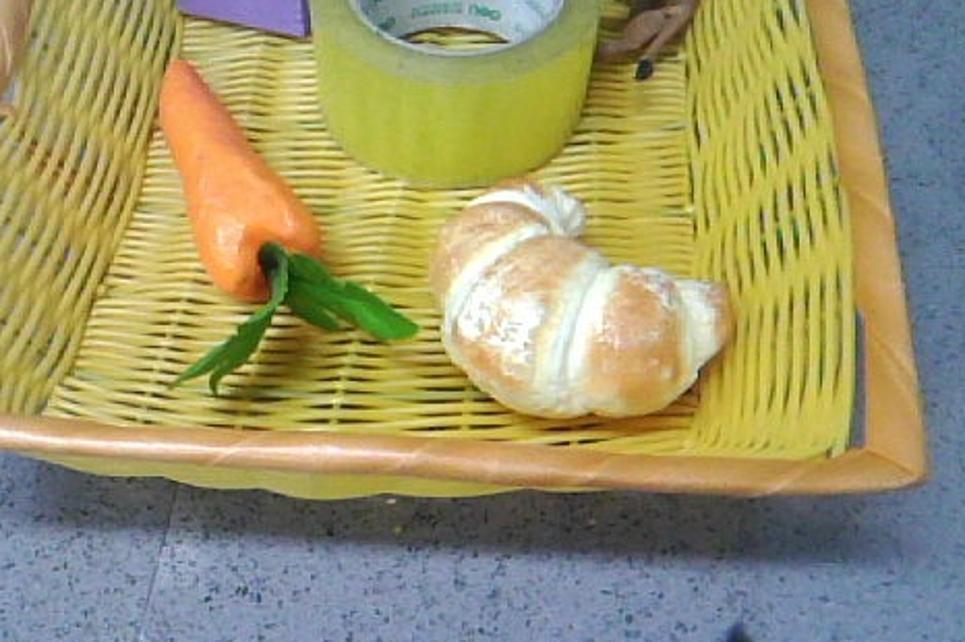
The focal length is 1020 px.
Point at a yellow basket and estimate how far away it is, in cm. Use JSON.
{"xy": [32, 303], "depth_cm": 34.1}
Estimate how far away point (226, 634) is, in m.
0.318
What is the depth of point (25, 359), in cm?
33.3
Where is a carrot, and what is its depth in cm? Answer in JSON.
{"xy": [243, 206], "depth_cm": 33.6}
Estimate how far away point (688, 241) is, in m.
0.377
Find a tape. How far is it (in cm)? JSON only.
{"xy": [431, 117], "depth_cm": 36.9}
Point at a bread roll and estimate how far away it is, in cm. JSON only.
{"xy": [560, 334], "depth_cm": 29.4}
